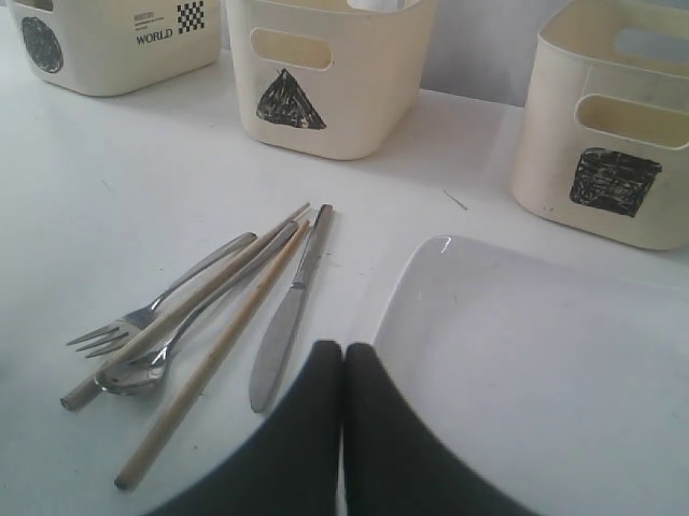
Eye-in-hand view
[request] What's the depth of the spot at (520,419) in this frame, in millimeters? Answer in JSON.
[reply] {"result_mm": 312}
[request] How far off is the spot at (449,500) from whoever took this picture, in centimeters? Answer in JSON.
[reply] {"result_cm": 6.2}
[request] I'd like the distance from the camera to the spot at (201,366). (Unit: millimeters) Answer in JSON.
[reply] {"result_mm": 332}
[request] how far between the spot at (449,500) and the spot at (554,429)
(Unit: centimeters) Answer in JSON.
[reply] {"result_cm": 28.1}
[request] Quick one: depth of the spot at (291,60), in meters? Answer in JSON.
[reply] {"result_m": 0.524}
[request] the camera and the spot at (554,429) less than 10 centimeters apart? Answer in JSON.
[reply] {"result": false}
